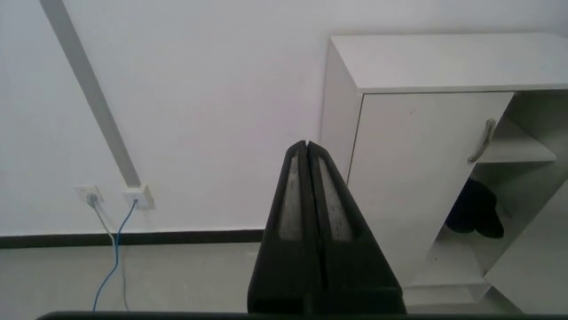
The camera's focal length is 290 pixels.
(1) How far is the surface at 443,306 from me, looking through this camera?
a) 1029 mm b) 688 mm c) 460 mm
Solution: a
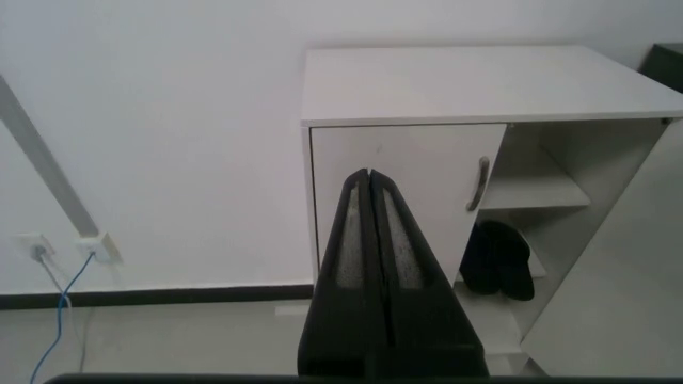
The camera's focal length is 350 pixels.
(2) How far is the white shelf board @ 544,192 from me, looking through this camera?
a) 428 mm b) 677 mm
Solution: b
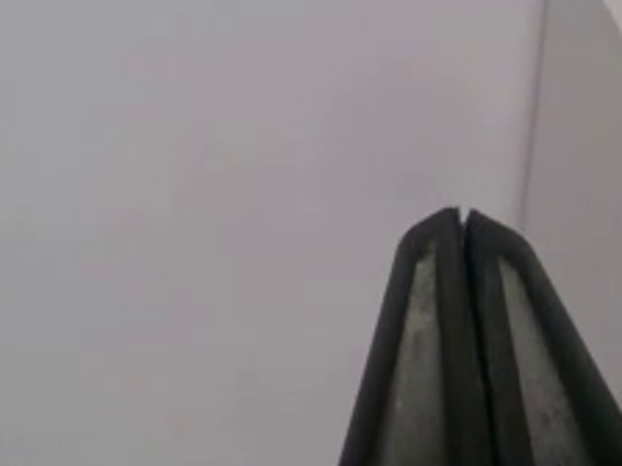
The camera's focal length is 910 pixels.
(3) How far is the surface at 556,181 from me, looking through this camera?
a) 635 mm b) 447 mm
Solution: a
